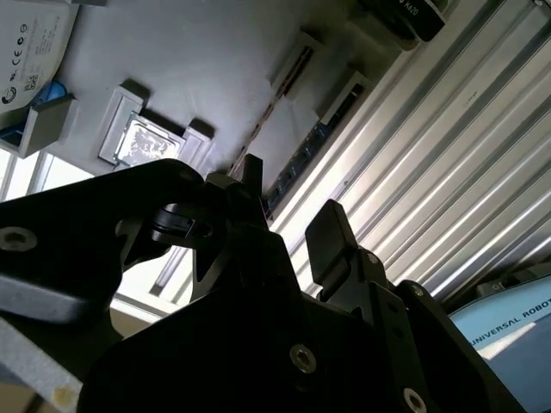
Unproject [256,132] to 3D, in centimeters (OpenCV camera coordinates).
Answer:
(-1.2, -4.9, 23.0)

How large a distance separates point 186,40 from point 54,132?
10.3 centimetres

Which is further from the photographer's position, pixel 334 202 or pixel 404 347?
pixel 334 202

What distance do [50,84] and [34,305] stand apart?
0.193 metres

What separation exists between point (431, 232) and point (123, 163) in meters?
0.243

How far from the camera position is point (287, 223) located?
10.75 inches

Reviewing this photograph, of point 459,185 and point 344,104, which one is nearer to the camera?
point 344,104

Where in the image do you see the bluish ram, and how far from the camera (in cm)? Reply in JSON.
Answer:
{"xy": [299, 163], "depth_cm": 23.0}

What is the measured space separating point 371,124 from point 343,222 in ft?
0.397

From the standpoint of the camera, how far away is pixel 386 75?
21.9 cm

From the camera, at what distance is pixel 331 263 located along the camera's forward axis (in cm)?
12.9

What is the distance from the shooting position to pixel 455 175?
25.5cm

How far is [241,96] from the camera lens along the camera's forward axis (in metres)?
0.219

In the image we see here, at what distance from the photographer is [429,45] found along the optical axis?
0.692ft

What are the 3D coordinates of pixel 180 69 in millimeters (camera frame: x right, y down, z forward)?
(-58, -85, 210)

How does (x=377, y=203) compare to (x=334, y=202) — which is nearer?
(x=334, y=202)

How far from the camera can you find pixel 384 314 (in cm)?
8.5

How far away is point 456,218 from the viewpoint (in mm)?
274
